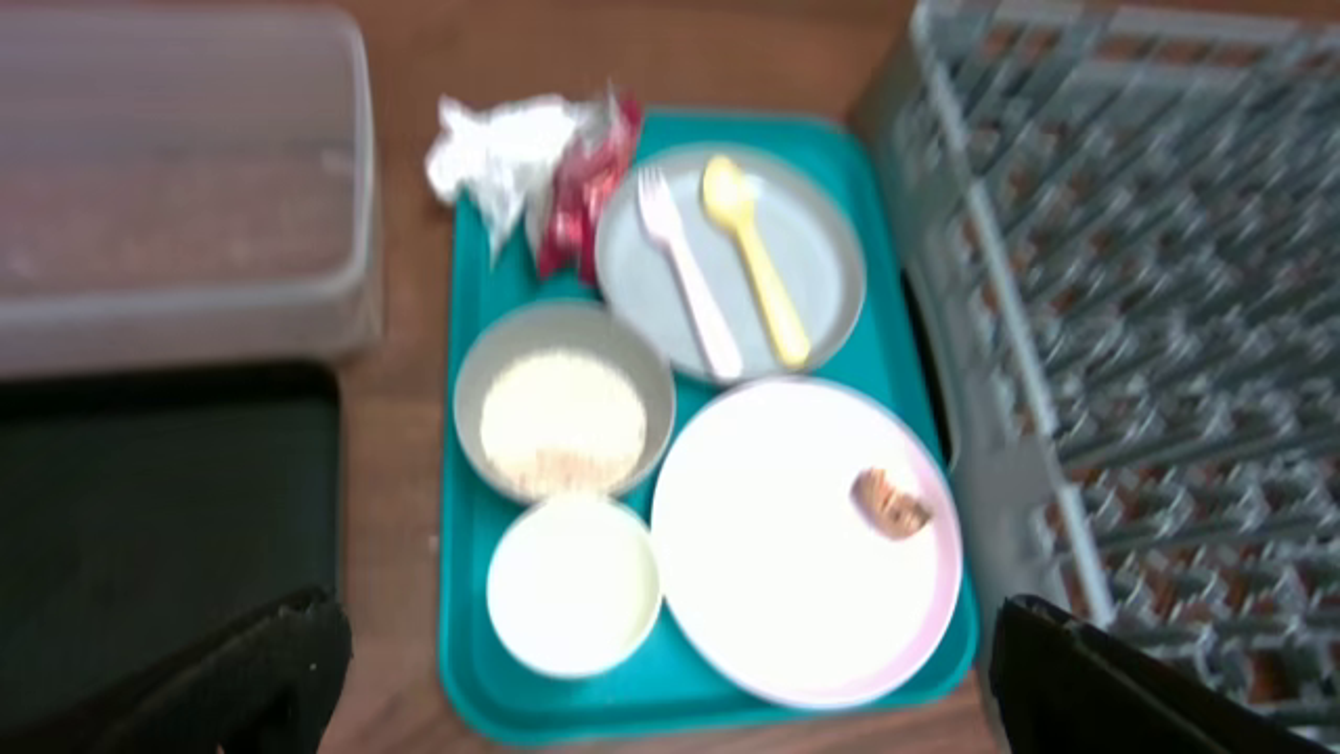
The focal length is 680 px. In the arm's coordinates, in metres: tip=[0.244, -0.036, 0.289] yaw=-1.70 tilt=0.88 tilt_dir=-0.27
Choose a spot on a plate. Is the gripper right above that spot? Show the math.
Plate: pixel (811, 604)
Going straight down, the gripper lands at: (582, 654)
Error right in the image ~ 0.134 m
Error up in the image ~ 0.031 m
Image right, in the arm's axes = (cos(yaw), sin(yaw)) = (cos(-1.70), sin(-1.70)) = (-0.129, -0.992)
Image up, in the arm's axes = (-sin(yaw), cos(yaw)) = (0.992, -0.129)
Move = error right * image right + error up * image up = 0.134 * (-0.129, -0.992) + 0.031 * (0.992, -0.129) = (0.013, -0.137) m
Goal = tip + move = (0.244, -0.036) + (0.013, -0.137) = (0.257, -0.173) m
Length of the move = sqrt(0.013**2 + (-0.137)**2) = 0.138 m
Lined up (within 0.02 m)? 0.138 >= 0.02, so no
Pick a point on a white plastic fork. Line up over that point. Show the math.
White plastic fork: pixel (658, 210)
Going straight down, the gripper lands at: (582, 654)
Error right in the image ~ 0.040 m
Error up in the image ~ 0.293 m
Image right, in the arm's axes = (cos(yaw), sin(yaw)) = (cos(-1.70), sin(-1.70)) = (-0.129, -0.992)
Image up, in the arm's axes = (-sin(yaw), cos(yaw)) = (0.992, -0.129)
Move = error right * image right + error up * image up = 0.040 * (-0.129, -0.992) + 0.293 * (0.992, -0.129) = (0.285, -0.077) m
Goal = tip + move = (0.244, -0.036) + (0.285, -0.077) = (0.529, -0.113) m
Length of the move = sqrt(0.285**2 + (-0.077)**2) = 0.295 m
Already lined up (within 0.02 m)? 0.295 >= 0.02, so no
